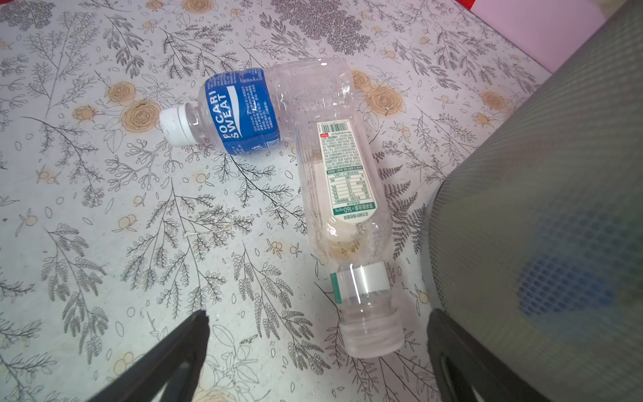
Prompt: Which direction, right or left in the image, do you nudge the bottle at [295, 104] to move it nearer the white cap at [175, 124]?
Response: left

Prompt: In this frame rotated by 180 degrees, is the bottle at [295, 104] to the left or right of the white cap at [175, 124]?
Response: left

